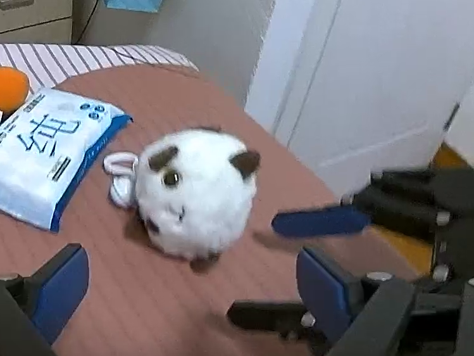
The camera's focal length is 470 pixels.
Q: need width of the white plush at <195, 182>
In inches, please.
A: Maybe 2.6 inches.
Q: What's the depth to the orange ball, in inches?
A: The depth is 12.8 inches.
